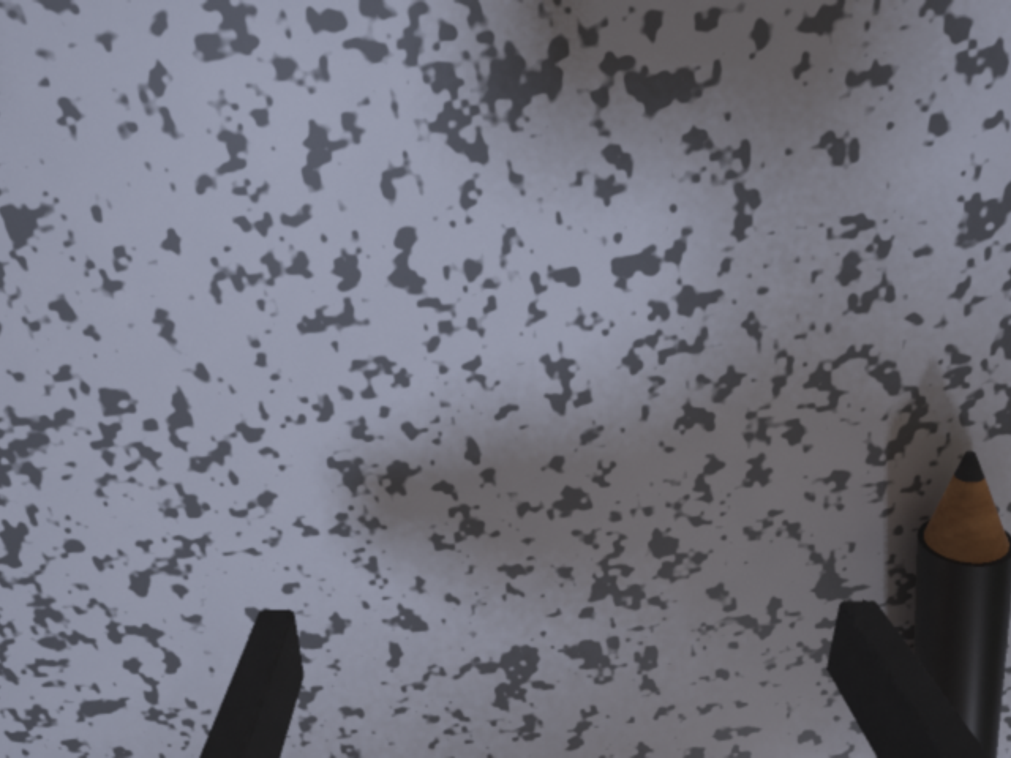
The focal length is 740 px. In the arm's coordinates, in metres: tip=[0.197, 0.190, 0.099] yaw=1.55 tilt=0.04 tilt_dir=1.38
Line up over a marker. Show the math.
Marker: pixel (965, 600)
Spot straight below the gripper: (533, 482)
Offset right in the picture ~ 0.084 m
Offset up in the picture ~ -0.022 m
Picture right, in the arm's axes = (cos(yaw), sin(yaw)) = (cos(1.55), sin(1.55)) = (0.021, 1.000)
Picture up, in the arm's axes = (-sin(yaw), cos(yaw)) = (-1.000, 0.021)
Move = offset right * picture right + offset up * picture up = 0.084 * (0.021, 1.000) + (-0.022) * (-1.000, 0.021) = (0.024, 0.084) m
Goal = tip + move = (0.197, 0.190) + (0.024, 0.084) = (0.221, 0.274) m
Length of the move = sqrt(0.024**2 + 0.084**2) = 0.087 m
Already lined up (within 0.02 m)? 0.087 >= 0.02, so no
